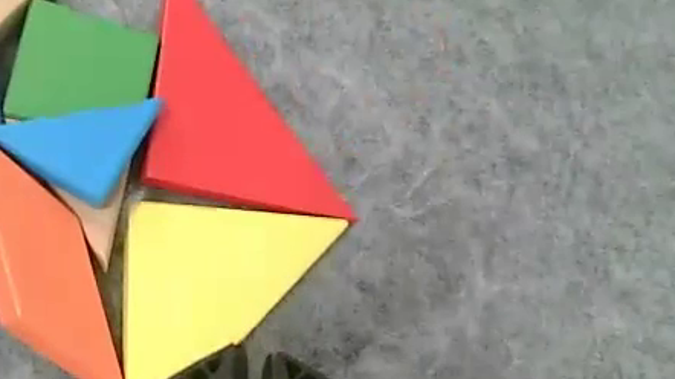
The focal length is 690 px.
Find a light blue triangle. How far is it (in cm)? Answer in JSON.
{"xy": [78, 147], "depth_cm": 17.7}
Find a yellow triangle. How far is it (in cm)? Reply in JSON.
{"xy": [200, 277], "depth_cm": 19.3}
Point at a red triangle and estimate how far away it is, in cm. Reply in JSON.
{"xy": [222, 116], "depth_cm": 20.2}
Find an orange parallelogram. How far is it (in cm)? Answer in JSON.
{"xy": [32, 262], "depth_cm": 16.5}
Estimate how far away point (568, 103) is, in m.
0.26
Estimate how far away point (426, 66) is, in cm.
24.2
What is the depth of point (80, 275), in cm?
17.4
